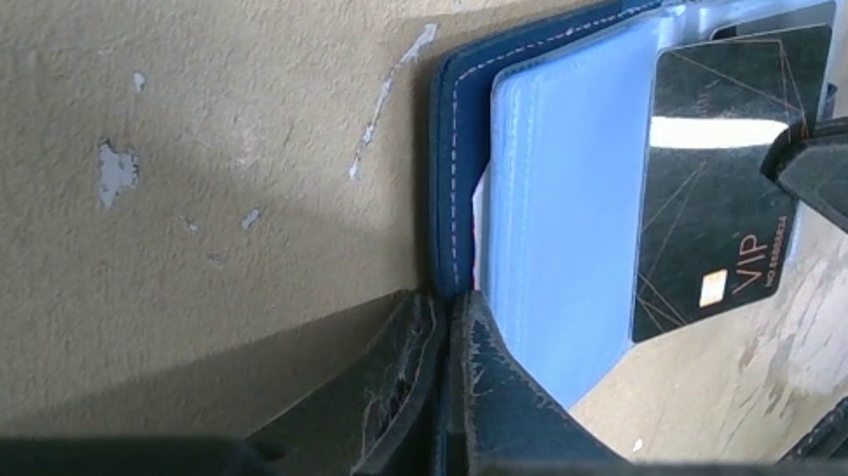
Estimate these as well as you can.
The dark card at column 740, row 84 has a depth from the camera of nineteen centimetres.
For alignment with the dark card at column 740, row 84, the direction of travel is right.
